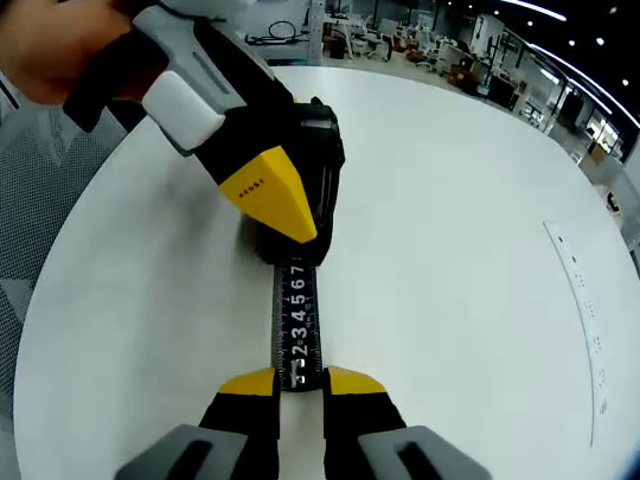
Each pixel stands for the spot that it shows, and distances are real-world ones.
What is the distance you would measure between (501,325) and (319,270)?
150 millimetres

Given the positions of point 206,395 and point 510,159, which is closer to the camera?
point 206,395

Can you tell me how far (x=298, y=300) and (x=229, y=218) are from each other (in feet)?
0.297

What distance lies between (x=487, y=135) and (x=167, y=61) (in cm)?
48.4

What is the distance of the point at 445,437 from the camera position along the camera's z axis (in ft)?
0.333

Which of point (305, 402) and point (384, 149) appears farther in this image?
point (384, 149)

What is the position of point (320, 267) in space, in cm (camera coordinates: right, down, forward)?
(0.0, 1.8, 16.6)

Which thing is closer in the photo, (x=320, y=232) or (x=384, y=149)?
(x=320, y=232)

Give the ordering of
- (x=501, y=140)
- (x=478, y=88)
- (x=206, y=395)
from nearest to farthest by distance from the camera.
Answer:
1. (x=206, y=395)
2. (x=501, y=140)
3. (x=478, y=88)

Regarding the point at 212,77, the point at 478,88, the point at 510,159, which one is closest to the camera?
the point at 212,77

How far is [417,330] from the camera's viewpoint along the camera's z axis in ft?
0.473

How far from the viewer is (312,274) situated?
0.487ft

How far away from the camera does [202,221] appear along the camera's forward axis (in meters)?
0.181

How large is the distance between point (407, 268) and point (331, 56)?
4212 millimetres

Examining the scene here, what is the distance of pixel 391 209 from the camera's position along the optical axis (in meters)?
0.206

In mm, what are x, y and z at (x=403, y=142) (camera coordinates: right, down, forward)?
(102, -119, 278)

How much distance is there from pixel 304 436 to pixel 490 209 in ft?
0.876

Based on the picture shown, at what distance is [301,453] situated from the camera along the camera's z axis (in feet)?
0.315

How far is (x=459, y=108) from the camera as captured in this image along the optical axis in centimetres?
41.8

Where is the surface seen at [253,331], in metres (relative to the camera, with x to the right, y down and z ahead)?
(-0.039, 0.053, 0.136)

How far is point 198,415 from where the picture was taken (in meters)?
0.101

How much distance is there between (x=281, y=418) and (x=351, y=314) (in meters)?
0.075

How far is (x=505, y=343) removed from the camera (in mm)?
139
